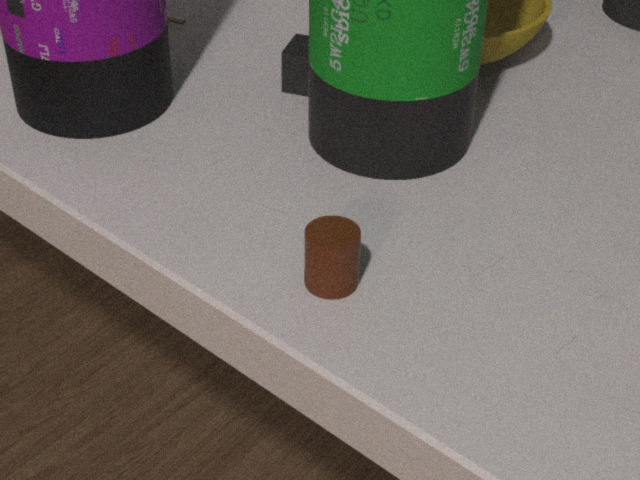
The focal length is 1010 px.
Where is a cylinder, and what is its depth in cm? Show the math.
Pixel: (332, 257)
Edges: (332, 215), (332, 299)
Size in pixels = 299 - 215 = 84 px
Physical size: about 3.2 cm
Distance = focal length * physical size / size in pixels = 1010 * 3.2 / 84 = 38.5 cm
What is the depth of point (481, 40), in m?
0.427
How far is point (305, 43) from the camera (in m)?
0.496
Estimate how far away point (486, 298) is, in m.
0.382
